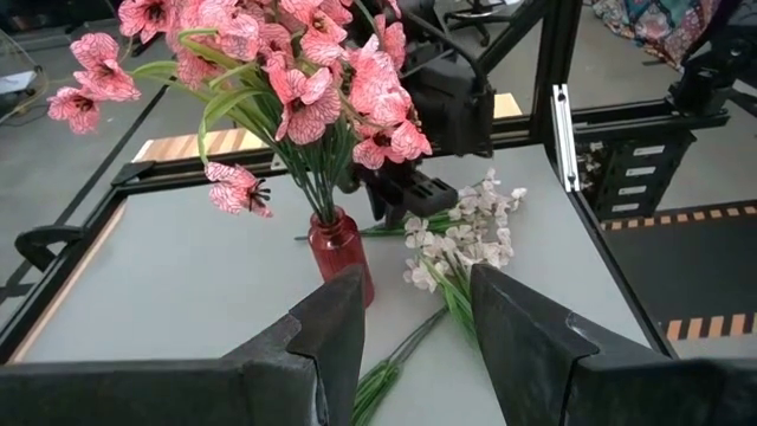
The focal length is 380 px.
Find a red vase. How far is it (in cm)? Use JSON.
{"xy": [335, 240], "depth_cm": 37.5}
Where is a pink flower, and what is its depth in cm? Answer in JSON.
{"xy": [75, 102], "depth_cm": 19.4}
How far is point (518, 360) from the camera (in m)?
0.076
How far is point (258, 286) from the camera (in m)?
0.490
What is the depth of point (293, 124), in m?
0.169
